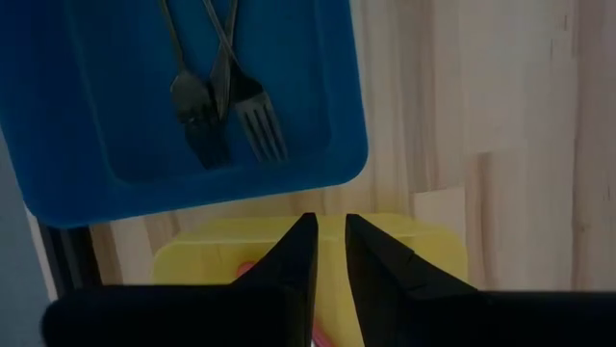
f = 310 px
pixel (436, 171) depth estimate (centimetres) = 24.3
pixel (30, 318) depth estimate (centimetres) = 23.7
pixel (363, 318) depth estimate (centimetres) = 8.5
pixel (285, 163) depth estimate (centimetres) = 23.2
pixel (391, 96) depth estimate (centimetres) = 23.2
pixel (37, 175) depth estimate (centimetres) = 16.7
